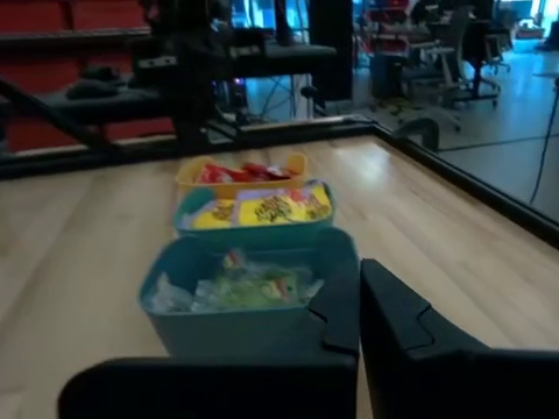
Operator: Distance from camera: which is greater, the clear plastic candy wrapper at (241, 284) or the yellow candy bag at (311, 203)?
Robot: The yellow candy bag.
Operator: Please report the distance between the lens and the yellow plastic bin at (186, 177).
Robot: Approximately 476 mm.
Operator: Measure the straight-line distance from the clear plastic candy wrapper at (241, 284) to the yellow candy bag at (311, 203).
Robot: Approximately 131 mm.
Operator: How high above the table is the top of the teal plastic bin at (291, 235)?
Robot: Approximately 57 mm.
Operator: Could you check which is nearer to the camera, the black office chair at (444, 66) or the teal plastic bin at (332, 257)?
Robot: The teal plastic bin.
